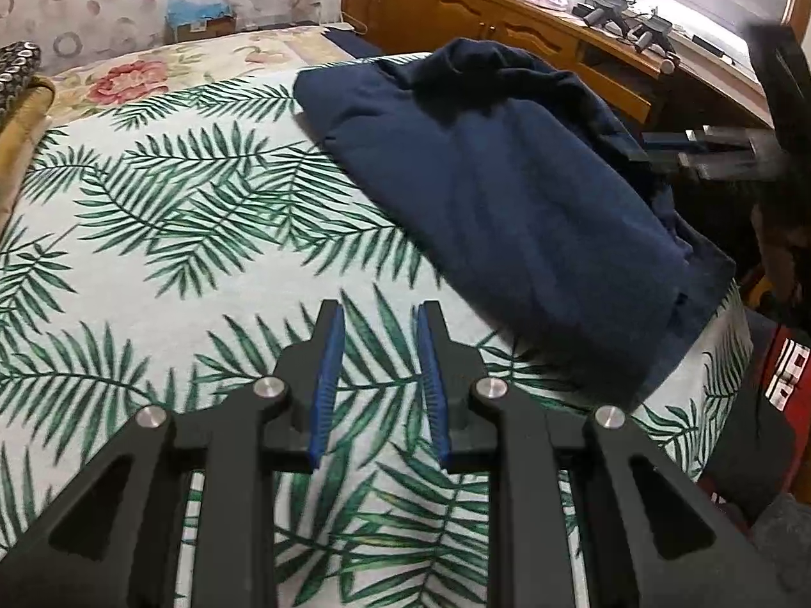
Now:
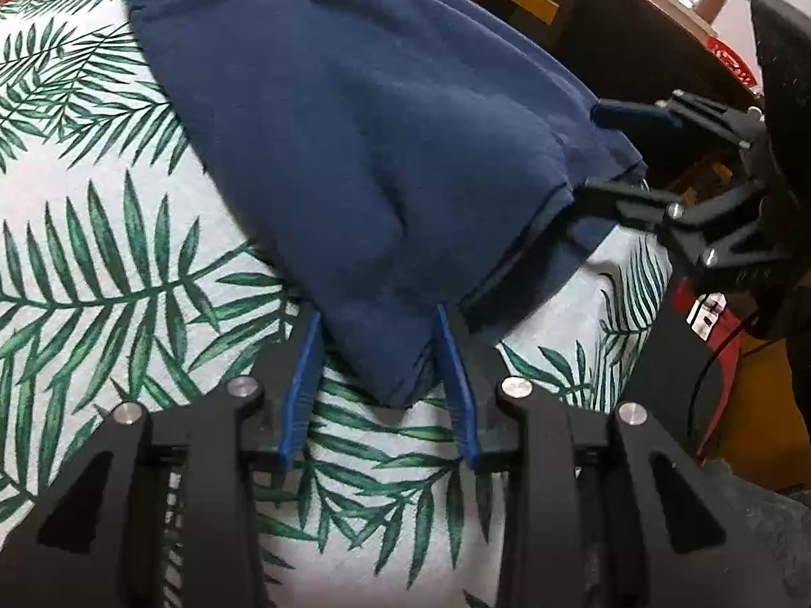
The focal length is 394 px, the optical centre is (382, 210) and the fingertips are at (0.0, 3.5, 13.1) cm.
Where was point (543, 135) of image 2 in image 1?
[669, 241]
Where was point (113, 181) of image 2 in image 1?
[363, 290]
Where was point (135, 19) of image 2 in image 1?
[334, 141]
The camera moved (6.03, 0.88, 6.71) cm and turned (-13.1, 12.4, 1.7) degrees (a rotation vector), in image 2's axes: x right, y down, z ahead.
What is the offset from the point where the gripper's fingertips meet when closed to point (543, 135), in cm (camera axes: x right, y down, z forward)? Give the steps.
Match in image 1: (669, 241)
Lens distortion: too large to triangulate
Depth by eye ≈ 14.3 cm
Right of the camera ≈ 6.3 cm
Down from the camera ≈ -2.9 cm
From the fingertips = (right, down, depth) − fingertips = (6.3, -2.9, 14.3) − (0.0, 3.5, 13.1) = (6.3, -6.4, 1.2) cm
Is that point where the fingertips would close? no
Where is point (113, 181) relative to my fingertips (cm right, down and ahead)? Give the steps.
Match in image 1: (363, 290)
Lens distortion: too large to triangulate
Depth by eye ≈ 14.0 cm
Right of the camera ≈ -11.6 cm
Down from the camera ≈ -1.3 cm
From the fingertips = (right, down, depth) − fingertips = (-11.6, -1.3, 14.0) − (0.0, 3.5, 13.1) = (-11.6, -4.8, 0.9) cm
Is that point where the fingertips would close? no
